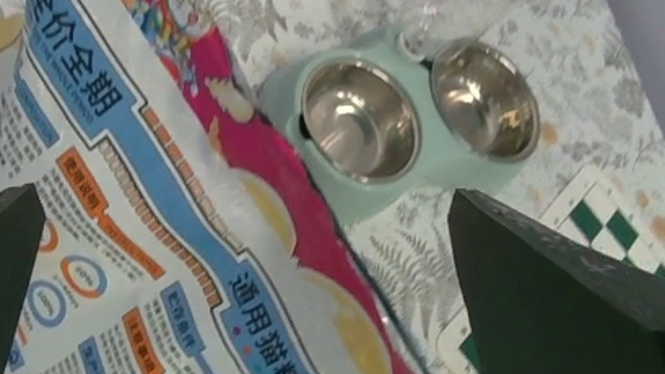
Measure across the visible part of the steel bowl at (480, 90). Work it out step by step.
Physical size ≈ 13.1 cm
Edges: (439, 55), (534, 149)
Size in pixels = √((534 − 439)² + (149 − 55)²) = 134 px
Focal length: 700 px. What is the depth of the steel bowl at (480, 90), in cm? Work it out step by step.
Depth = focal length × physical size ÷ size in pixels = 700 × 13.1 ÷ 134 = 68.4 cm
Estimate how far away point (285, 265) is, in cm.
27.0
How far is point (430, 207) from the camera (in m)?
0.667
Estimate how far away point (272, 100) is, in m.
0.613
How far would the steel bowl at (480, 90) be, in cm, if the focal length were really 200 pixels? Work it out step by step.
Depth = focal length × physical size ÷ size in pixels = 200 × 13.1 ÷ 134 = 19.6 cm
